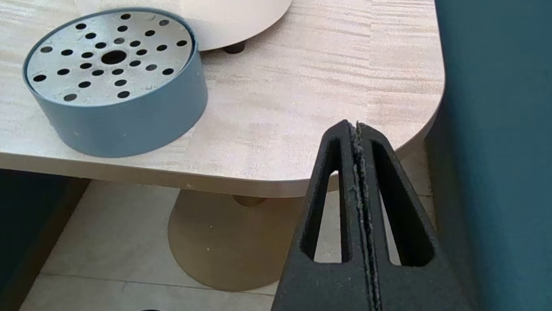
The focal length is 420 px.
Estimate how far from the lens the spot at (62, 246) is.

1.115 m

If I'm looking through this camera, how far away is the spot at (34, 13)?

0.447 m

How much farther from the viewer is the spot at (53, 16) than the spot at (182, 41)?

0.118 m

